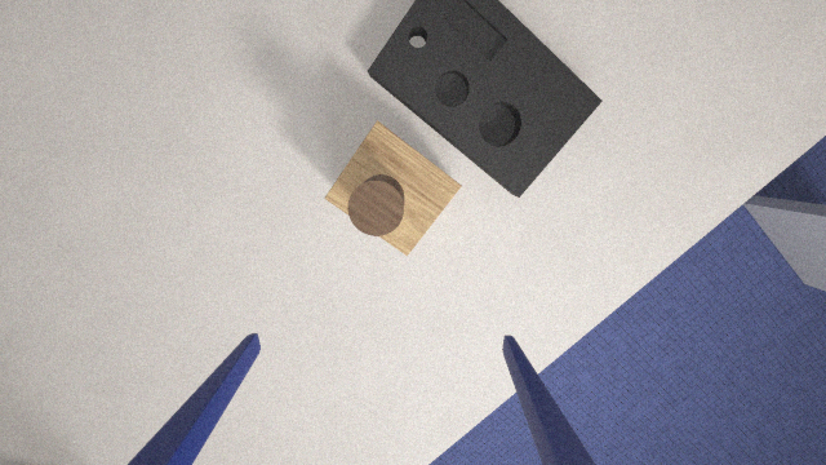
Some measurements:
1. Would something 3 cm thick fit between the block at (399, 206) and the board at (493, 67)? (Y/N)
N
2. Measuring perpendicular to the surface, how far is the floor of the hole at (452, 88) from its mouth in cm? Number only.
1
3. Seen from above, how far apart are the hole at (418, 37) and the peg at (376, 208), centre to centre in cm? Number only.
11
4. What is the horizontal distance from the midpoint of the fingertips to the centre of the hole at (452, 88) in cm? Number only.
12
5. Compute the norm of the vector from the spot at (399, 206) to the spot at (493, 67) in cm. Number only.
13
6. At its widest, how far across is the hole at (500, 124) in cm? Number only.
3
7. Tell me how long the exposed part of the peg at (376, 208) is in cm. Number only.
4
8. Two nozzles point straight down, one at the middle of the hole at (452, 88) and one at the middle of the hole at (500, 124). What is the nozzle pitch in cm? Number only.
5
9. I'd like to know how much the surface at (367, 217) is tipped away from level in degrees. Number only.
0
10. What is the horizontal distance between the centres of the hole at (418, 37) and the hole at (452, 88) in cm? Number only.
4
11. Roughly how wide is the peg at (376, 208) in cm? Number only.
3
